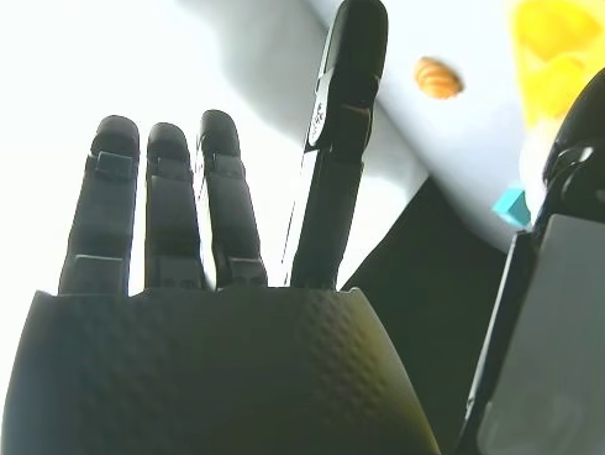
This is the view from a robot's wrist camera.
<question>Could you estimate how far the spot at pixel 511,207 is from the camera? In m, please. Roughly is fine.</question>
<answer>Its depth is about 0.41 m.</answer>
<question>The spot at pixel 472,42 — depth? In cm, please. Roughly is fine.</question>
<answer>25 cm, roughly.</answer>
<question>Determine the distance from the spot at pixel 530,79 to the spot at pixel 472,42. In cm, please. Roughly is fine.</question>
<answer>Estimated: 8 cm.</answer>
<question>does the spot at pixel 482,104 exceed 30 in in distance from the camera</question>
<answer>nope</answer>
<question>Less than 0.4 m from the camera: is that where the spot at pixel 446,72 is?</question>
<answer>yep</answer>
